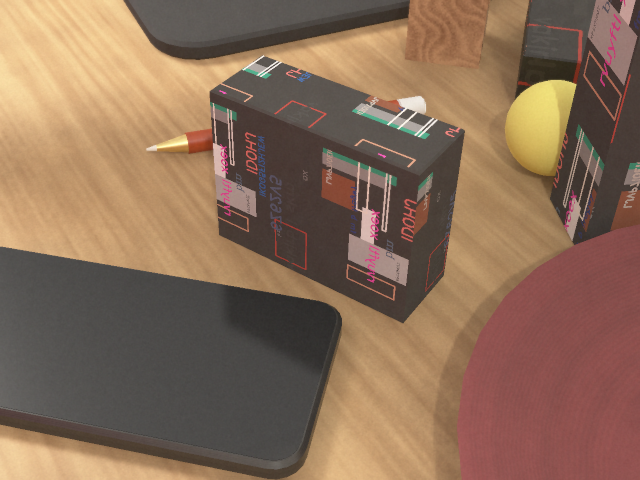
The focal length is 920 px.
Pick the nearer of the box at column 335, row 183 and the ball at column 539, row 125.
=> the box
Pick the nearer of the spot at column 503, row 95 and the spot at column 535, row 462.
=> the spot at column 535, row 462
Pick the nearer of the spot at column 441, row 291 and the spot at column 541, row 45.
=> the spot at column 441, row 291
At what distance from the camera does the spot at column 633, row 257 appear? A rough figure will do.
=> 323 mm
